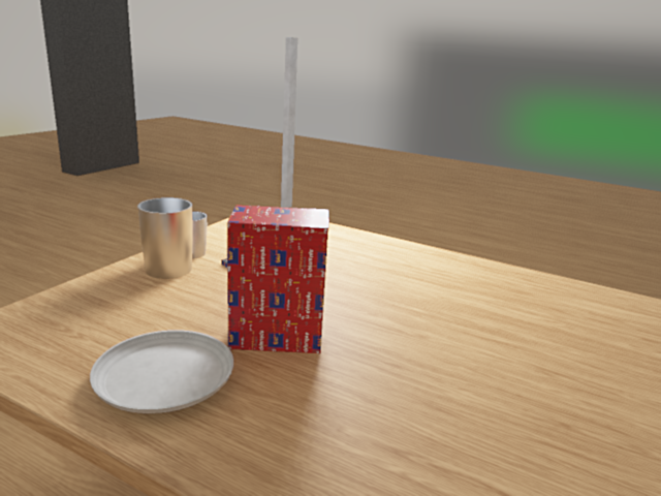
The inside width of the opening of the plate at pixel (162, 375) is 6.7 inches.
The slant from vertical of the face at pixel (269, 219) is 89 deg.
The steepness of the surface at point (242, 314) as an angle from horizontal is 90 deg.
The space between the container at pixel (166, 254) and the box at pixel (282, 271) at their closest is 7.8 inches.
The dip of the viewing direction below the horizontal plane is 21 deg.
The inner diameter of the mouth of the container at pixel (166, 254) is 3.5 inches.
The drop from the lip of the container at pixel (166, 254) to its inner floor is 4.7 inches.
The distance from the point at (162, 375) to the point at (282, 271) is 8.0 inches.
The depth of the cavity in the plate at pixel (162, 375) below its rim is 0.6 inches.
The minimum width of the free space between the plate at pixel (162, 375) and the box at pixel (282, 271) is 0.5 inches.
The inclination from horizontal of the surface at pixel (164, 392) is 0 deg.
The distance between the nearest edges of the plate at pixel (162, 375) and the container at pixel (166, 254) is 8.5 inches.
